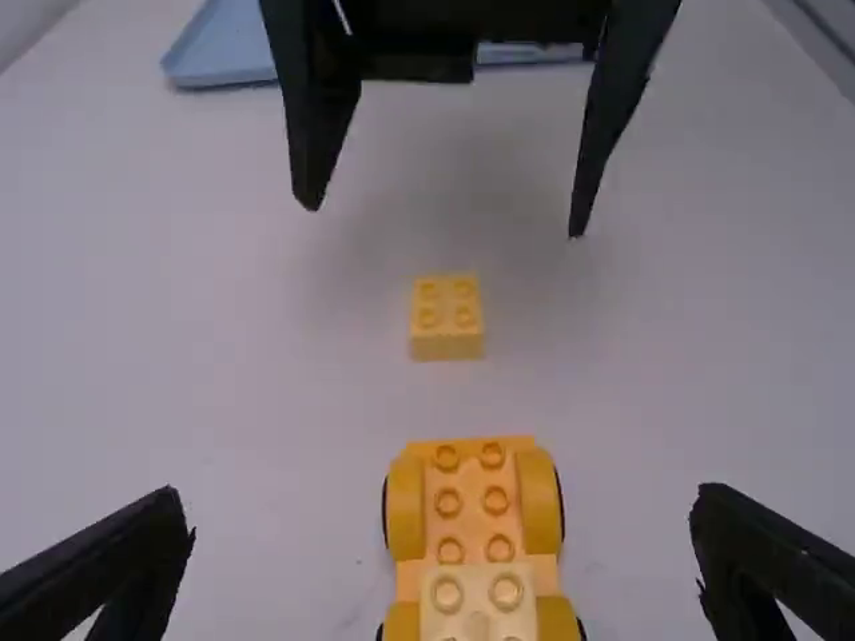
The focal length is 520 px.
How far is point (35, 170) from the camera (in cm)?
36.6
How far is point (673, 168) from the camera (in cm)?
30.8
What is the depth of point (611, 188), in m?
0.301
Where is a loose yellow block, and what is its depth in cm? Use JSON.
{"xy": [448, 319], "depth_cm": 22.8}
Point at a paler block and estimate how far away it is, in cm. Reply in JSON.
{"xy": [477, 605], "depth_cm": 14.2}
